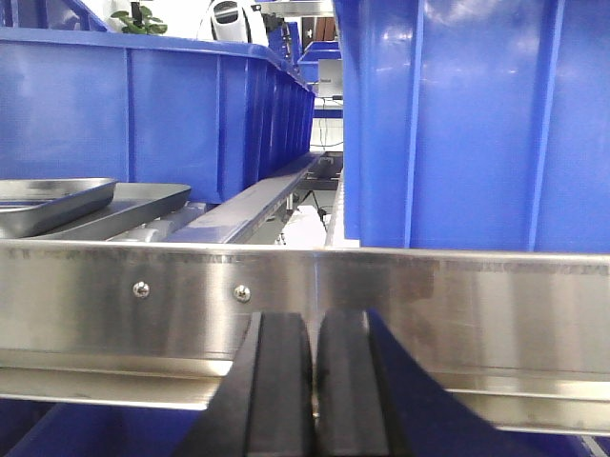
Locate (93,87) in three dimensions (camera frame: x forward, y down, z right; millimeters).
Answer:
(512, -136, -226)

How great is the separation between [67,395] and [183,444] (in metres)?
0.24

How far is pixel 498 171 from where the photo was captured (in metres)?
0.25

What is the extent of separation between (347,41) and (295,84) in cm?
48.1

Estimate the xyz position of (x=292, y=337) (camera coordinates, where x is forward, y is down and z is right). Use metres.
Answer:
(0.098, 0.026, -0.002)

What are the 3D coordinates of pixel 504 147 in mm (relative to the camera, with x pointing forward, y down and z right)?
(251, -35, 106)

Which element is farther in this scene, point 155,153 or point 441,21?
point 155,153

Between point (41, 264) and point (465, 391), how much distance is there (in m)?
0.24

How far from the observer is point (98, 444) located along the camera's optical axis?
0.81 m

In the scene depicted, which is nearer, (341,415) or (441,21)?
(341,415)

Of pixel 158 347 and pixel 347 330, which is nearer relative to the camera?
pixel 347 330

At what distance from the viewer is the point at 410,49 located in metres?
0.24

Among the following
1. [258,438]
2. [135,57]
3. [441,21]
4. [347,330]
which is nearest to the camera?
[258,438]

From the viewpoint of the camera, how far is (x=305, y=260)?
245 mm

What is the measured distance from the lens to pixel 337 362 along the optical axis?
89 millimetres

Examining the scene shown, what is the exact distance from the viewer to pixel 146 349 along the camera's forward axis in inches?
10.18

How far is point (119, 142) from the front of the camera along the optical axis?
1.717ft

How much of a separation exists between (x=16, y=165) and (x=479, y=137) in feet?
1.67

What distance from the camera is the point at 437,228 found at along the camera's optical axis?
26.4 centimetres

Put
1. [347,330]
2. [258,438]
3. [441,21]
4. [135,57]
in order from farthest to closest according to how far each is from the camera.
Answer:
1. [135,57]
2. [441,21]
3. [347,330]
4. [258,438]

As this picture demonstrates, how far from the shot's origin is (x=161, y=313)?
0.840 feet

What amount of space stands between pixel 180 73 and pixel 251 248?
0.32 m

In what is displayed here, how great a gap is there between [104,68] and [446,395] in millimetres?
523
